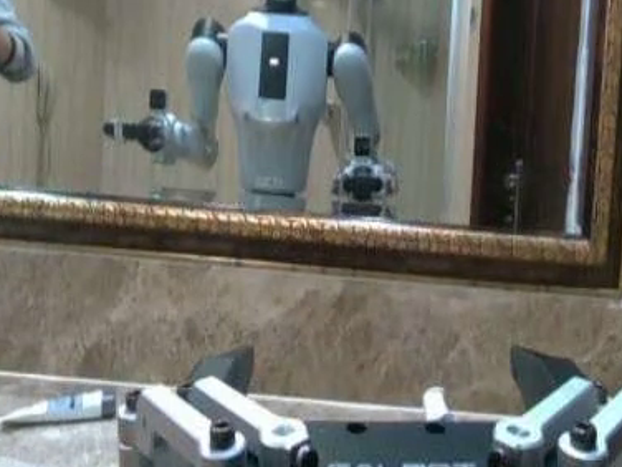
the surface at (x=119, y=207) distance from lens:
679 mm
the surface at (x=290, y=83) camera range:
1413 mm
measured depth of the surface at (x=253, y=106):
1426 mm
distance from the surface at (x=588, y=159) to the surface at (x=253, y=106):
944 mm
the surface at (x=545, y=81) vs the surface at (x=315, y=350) depth delta:
713 mm
the surface at (x=290, y=83) to the surface at (x=545, y=81) dist:
696 mm
